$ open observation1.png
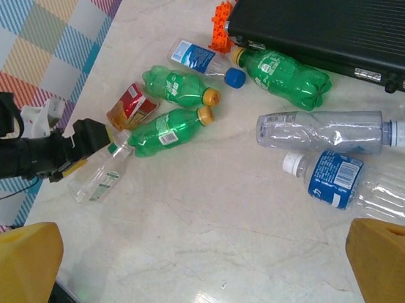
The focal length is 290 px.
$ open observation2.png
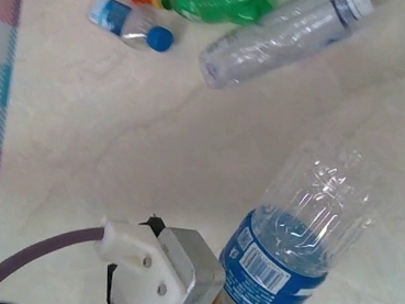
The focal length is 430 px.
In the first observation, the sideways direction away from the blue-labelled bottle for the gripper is left.
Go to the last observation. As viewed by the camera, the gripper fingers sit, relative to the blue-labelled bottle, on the left.
